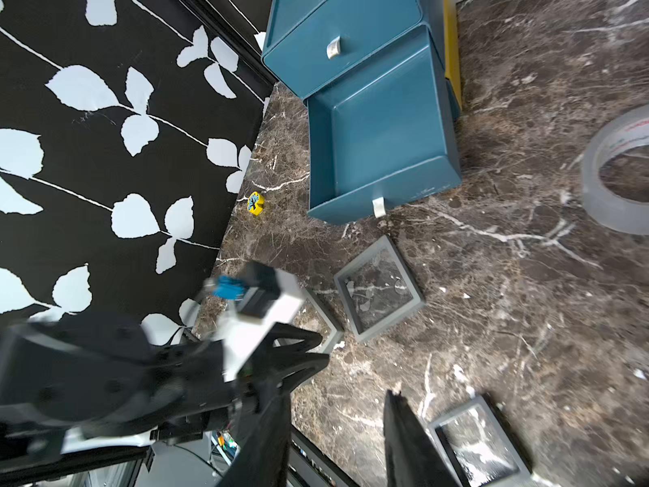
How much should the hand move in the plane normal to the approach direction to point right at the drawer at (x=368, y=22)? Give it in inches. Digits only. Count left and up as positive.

(-1.4, 6.4)

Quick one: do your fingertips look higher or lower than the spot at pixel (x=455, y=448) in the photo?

higher

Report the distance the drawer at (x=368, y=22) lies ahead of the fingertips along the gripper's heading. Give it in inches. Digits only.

11.9

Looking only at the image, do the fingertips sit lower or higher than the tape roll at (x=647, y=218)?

lower

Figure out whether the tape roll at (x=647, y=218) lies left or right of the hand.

right

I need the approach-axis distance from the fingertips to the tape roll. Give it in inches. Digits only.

6.1

